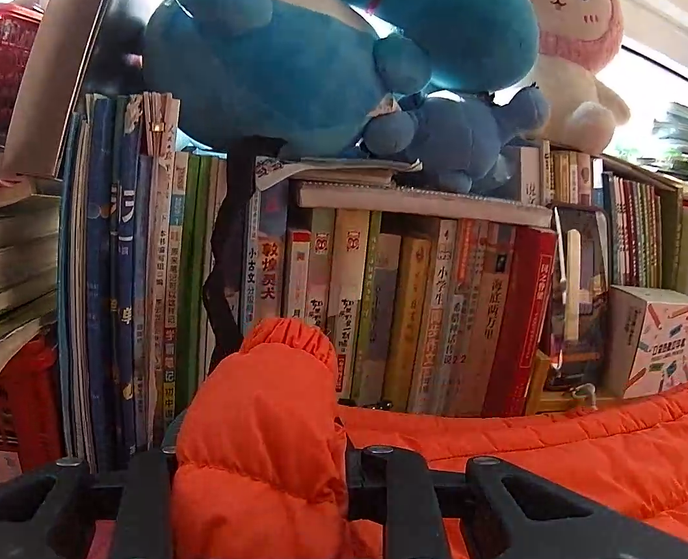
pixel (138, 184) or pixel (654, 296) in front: pixel (138, 184)
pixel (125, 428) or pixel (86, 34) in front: pixel (86, 34)
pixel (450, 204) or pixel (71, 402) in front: pixel (71, 402)
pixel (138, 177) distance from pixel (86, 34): 9.4 centimeters
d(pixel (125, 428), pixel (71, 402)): 4.1 centimeters
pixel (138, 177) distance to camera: 25.9 centimeters
